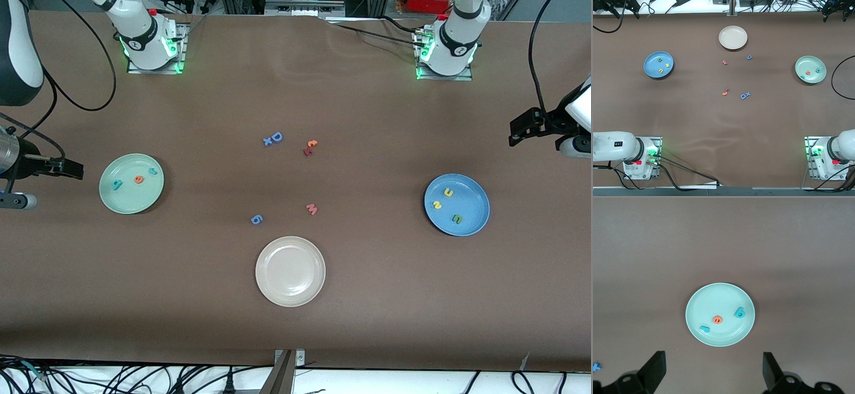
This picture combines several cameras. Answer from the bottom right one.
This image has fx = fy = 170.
What is the true 3D distance from the surface at <777, 232> to the surface at <814, 247>?
roughly 11.6 cm

Estimate the distance between the camera and the surface at <814, 247>.
roughly 44.9 cm

Which is further off, the surface at <647, 271> or the surface at <625, 370>?
the surface at <625, 370>

